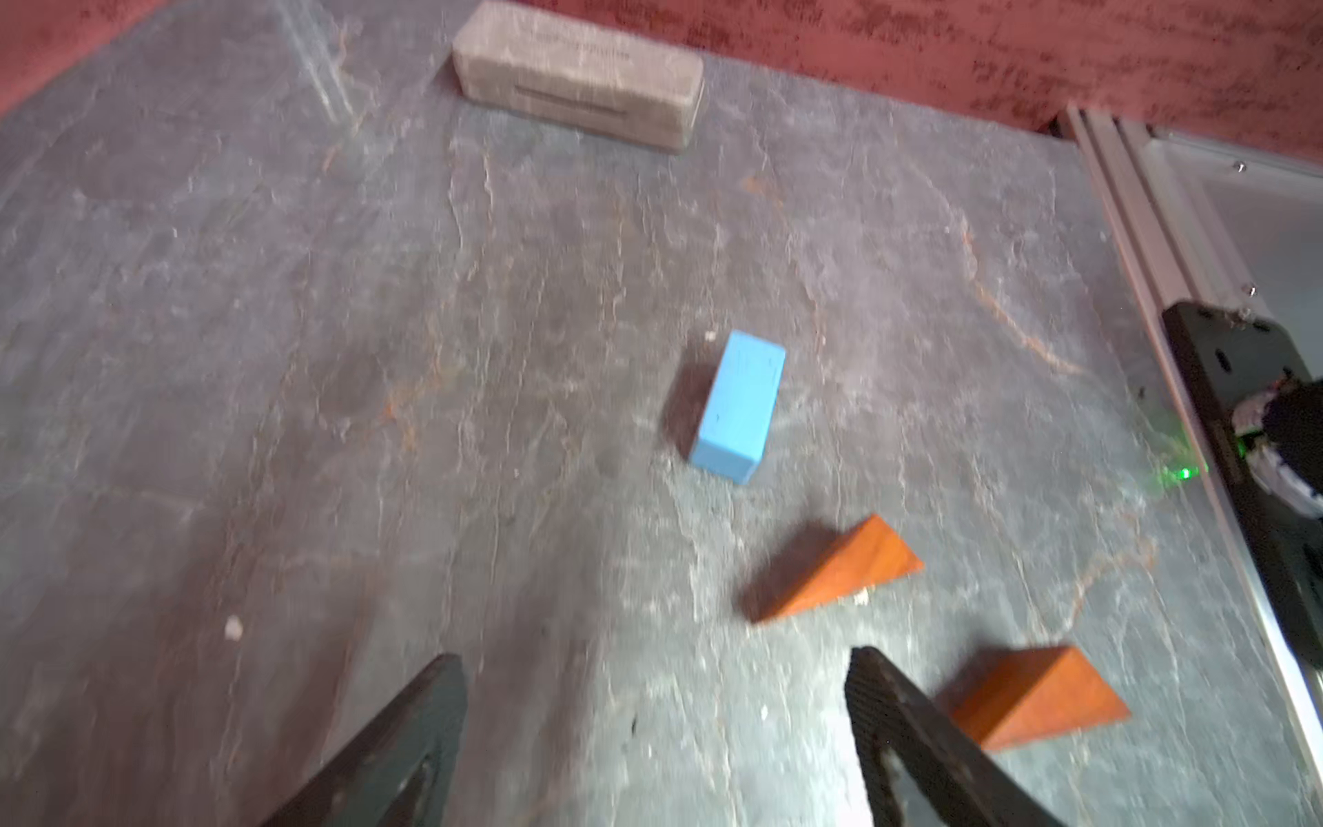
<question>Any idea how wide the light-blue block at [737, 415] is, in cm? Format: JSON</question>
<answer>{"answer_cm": 2.8}</answer>
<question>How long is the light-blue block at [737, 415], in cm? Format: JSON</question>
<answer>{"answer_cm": 6.3}</answer>
